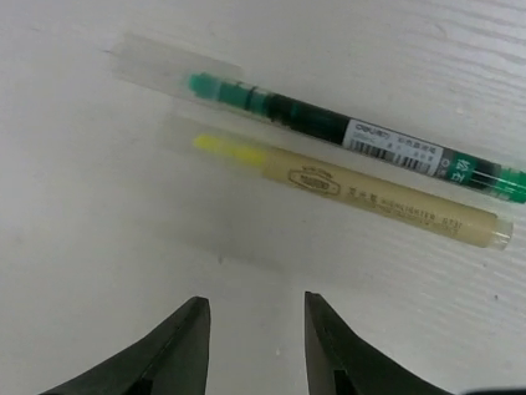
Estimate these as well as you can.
Determine the physical width of the yellow marker. Report lengths in cm. Number only. 1.1
What does the yellow marker measure lengthwise, in cm? Number only. 11.2
